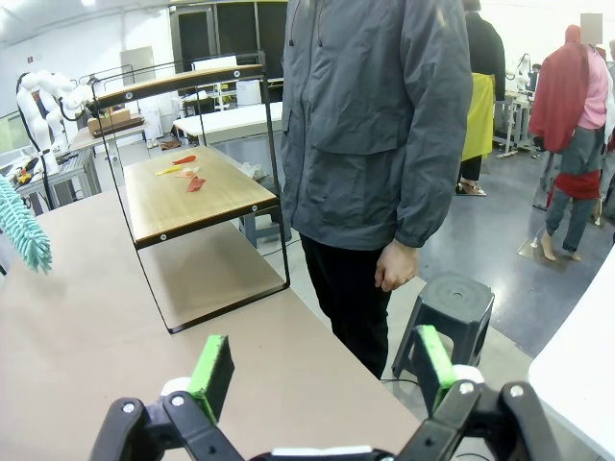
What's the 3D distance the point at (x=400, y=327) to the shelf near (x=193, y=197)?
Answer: about 125.8 centimeters
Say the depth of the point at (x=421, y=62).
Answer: about 46.8 centimeters
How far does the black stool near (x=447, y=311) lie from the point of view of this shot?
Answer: about 109.2 centimeters
